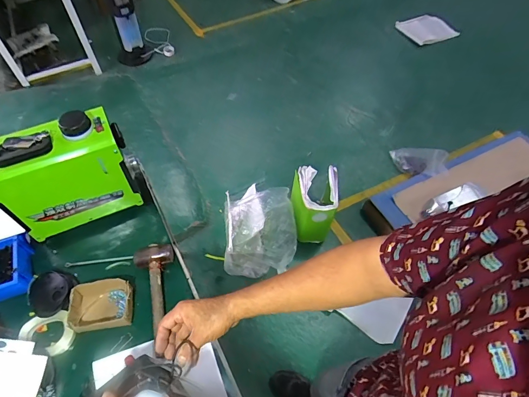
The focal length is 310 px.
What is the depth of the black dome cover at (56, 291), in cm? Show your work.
Opposite edges: (30, 284), (77, 284)
Physical span ~ 11.8 cm
Apparent span = 77 - 30 = 47 px
Distance from the camera = focal length * physical span / apparent span = 310 * 11.8 / 47 = 77.8 cm
